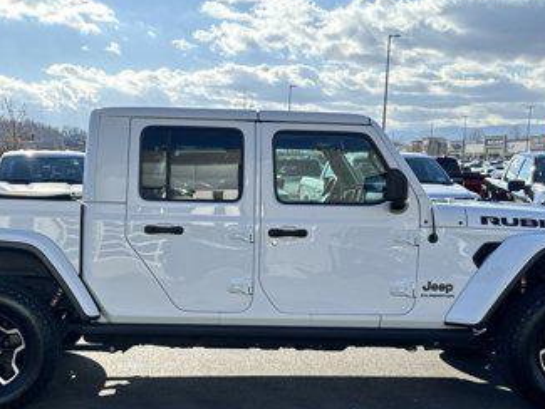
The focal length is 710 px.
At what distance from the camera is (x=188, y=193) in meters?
4.62

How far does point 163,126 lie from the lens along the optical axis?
4.66 meters

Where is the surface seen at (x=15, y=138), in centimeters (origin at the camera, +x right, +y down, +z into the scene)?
(-2374, -620, 6443)

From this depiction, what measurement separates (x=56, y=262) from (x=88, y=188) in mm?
521

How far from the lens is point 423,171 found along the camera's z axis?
12.3 metres

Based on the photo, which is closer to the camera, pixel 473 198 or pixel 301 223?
pixel 301 223

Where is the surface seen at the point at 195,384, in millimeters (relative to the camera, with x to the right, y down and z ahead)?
(-588, 1380, 5321)

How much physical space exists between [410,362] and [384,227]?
78.3 inches

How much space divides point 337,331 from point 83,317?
1.69m

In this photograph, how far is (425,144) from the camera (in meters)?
71.1

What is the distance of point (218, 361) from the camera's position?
19.7ft

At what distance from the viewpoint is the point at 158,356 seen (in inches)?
241

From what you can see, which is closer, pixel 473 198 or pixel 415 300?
pixel 415 300

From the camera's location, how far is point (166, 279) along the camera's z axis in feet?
14.9

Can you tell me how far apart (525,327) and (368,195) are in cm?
135

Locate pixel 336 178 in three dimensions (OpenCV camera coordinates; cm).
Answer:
(41, -16, 477)

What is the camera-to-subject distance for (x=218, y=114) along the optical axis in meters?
4.72

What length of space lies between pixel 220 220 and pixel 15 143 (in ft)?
206

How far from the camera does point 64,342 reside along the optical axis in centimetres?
479

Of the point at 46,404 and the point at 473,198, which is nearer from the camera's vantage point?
the point at 46,404

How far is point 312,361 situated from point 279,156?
222cm
